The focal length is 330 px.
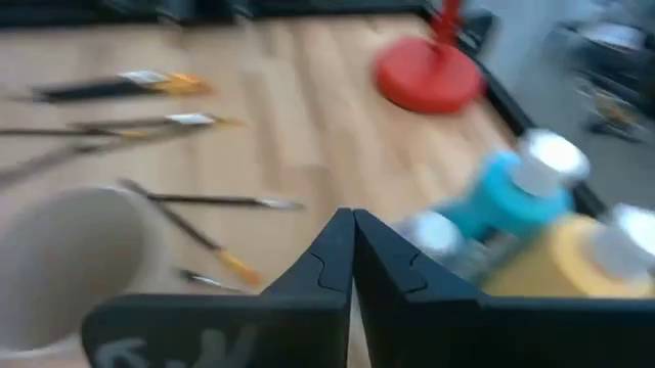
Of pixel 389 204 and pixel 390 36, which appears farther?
pixel 390 36

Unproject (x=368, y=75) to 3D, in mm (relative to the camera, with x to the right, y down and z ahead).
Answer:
(62, -156, 468)

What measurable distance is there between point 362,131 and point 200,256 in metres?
0.228

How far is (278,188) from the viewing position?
339 mm

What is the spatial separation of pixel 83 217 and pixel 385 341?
0.630 ft

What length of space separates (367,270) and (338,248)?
11 mm

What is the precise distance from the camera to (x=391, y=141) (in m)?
0.394

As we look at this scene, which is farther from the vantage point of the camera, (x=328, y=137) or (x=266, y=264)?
(x=328, y=137)

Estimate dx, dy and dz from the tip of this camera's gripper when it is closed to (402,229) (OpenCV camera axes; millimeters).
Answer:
(43, 12, 119)

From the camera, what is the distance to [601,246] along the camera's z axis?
5.85 inches

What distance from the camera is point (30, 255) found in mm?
177

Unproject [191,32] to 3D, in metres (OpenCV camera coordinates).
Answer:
(-0.198, -0.228, 0.491)

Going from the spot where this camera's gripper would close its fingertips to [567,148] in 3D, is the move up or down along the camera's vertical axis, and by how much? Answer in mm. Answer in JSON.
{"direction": "up", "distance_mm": 37}

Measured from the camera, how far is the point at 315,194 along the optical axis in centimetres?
33.9

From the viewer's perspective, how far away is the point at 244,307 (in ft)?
0.113

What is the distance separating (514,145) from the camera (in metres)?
0.409

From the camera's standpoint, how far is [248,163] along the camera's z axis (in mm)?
355

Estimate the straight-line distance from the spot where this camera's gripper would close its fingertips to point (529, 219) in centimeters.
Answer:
11.7

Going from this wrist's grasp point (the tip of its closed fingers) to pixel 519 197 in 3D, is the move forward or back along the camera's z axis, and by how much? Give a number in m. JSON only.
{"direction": "forward", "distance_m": 0.068}

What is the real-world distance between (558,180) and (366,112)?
0.280 m

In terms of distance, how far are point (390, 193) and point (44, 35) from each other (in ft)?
1.688

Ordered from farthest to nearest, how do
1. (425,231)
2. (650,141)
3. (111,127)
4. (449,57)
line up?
(650,141), (449,57), (111,127), (425,231)

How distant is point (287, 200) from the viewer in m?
0.330

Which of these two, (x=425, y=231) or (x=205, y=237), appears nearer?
(x=425, y=231)

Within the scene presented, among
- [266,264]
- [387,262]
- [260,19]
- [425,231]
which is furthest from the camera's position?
[260,19]

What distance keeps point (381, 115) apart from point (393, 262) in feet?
1.216

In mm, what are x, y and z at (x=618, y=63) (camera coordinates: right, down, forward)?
(1871, -775, 2098)
